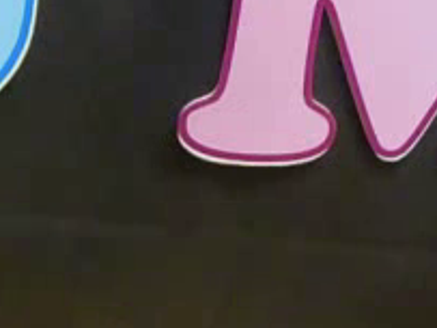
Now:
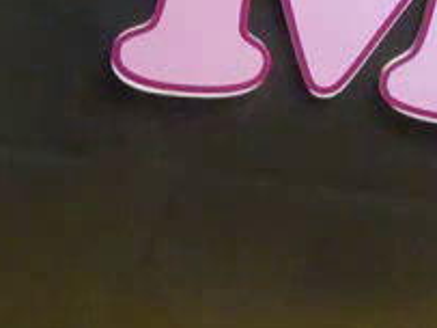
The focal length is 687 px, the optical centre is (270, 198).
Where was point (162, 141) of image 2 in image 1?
[232, 208]
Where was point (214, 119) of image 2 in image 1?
[282, 186]
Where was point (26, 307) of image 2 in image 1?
out of view
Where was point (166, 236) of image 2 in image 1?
[239, 298]
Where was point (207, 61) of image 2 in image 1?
[273, 129]
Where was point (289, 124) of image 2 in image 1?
[357, 187]
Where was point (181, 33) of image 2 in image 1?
[246, 102]
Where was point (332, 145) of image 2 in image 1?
[401, 206]
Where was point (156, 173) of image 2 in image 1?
[226, 238]
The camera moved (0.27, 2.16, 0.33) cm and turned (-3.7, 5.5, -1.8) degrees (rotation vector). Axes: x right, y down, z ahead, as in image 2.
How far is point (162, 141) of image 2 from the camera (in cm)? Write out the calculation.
Same point in image 1: (232, 208)
Lens distortion: too large to triangulate
Depth by eye ≈ 53.4 cm
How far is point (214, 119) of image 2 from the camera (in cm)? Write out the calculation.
Same point in image 1: (282, 186)
Lens distortion: too large to triangulate
Depth by eye ≈ 53.2 cm
